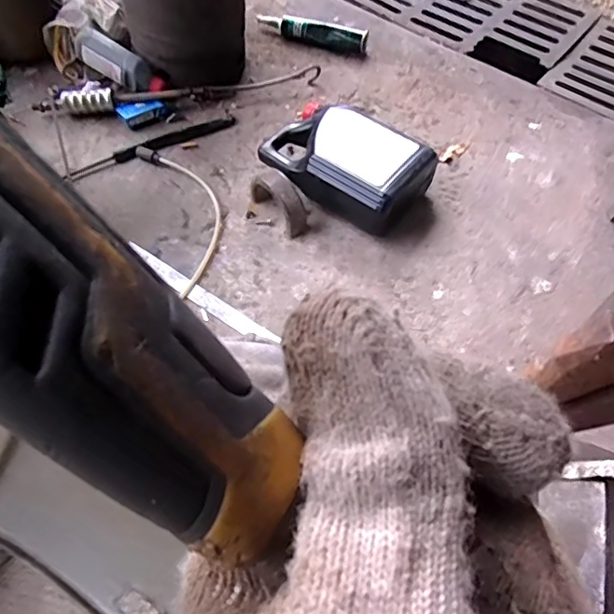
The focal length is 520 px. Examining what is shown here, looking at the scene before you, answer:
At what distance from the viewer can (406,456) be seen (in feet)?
0.256

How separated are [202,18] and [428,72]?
555 mm

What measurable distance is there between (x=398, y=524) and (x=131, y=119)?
119.4cm

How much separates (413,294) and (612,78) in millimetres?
898

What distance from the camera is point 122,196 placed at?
102.7cm

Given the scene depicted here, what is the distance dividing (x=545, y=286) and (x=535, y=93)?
58.1 cm

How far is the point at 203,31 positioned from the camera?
1.060 metres

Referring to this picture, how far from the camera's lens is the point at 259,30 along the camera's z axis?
132.7 cm

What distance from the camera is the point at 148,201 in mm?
1022

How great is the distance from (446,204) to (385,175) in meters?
0.134

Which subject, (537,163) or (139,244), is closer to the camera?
(139,244)

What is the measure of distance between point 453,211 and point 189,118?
1.985 feet

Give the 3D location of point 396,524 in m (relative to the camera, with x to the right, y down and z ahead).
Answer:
(0.013, 0.031, 0.075)

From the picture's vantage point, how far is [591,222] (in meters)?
1.025

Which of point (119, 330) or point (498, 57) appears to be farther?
point (498, 57)

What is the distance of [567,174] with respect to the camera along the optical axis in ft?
3.606

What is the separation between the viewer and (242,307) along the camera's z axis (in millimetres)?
890

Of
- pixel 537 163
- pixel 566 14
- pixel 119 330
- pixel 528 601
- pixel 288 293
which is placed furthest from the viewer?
pixel 566 14

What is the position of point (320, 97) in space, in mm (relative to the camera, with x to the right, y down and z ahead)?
(31, -482, 1205)

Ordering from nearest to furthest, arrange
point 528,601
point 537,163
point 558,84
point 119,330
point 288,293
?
point 119,330, point 528,601, point 288,293, point 537,163, point 558,84

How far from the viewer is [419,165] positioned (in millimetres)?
932

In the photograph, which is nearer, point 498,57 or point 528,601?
point 528,601

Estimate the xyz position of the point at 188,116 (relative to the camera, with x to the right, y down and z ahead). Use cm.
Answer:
(-26.1, -42.2, 115.8)
